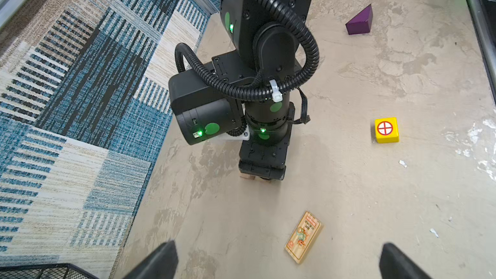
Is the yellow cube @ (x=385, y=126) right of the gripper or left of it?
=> Right.
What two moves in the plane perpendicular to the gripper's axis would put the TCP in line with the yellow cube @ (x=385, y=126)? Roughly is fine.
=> Right 16 centimeters / down 7 centimeters.
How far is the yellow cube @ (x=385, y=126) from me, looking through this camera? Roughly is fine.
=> 31 centimeters.
